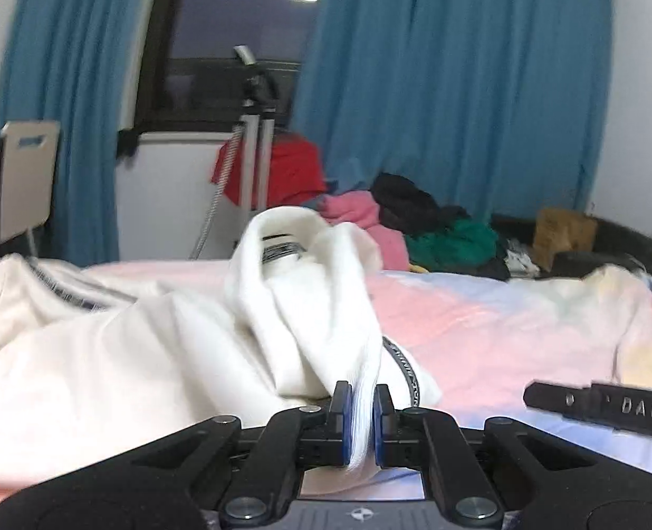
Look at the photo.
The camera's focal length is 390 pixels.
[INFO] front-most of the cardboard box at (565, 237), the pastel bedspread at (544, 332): the pastel bedspread
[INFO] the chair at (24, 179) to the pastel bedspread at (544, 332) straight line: 1.54 m
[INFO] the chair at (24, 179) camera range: 1.07 m
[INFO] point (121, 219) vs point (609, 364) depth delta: 1.37 m
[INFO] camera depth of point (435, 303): 0.59 m
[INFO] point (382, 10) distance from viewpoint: 1.54 m
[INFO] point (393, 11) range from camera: 1.54 m
